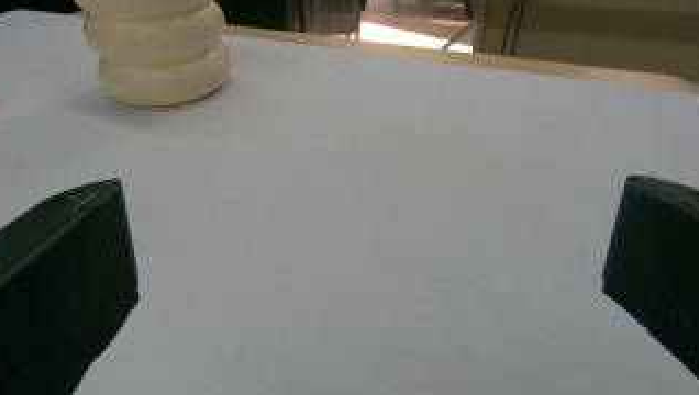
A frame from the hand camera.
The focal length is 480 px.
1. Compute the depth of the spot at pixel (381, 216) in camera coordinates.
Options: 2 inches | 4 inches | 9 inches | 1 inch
9 inches
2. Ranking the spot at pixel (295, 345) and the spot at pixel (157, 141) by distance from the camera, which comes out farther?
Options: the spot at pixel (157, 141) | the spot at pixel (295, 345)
the spot at pixel (157, 141)
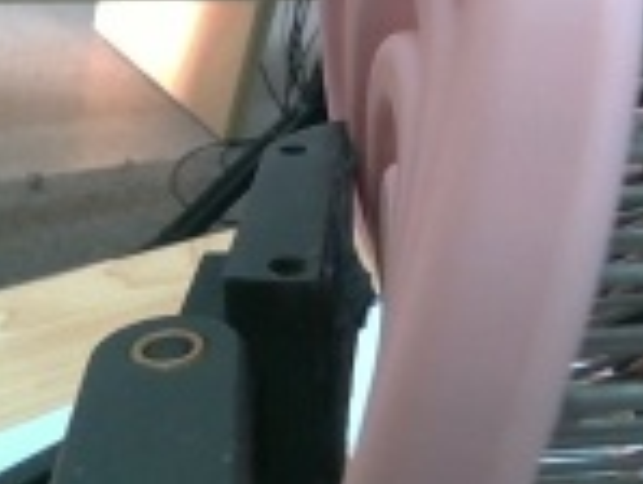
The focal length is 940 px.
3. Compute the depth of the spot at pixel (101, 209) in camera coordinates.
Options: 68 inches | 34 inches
68 inches
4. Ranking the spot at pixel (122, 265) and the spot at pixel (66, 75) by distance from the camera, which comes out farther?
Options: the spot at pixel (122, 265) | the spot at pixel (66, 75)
the spot at pixel (66, 75)
